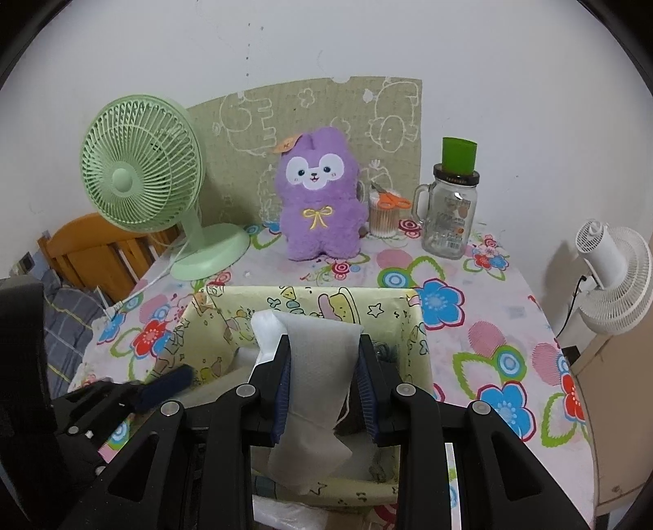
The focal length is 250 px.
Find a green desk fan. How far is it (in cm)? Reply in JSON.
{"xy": [143, 171], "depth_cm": 23.2}
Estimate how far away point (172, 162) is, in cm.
24.4
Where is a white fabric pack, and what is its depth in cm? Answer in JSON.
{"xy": [318, 375], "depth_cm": 11.8}
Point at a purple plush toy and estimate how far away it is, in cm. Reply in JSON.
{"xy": [320, 200], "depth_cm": 35.6}
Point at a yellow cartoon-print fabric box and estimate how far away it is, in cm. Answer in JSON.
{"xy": [420, 338], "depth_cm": 15.7}
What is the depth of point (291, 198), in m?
0.371
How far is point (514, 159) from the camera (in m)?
0.359
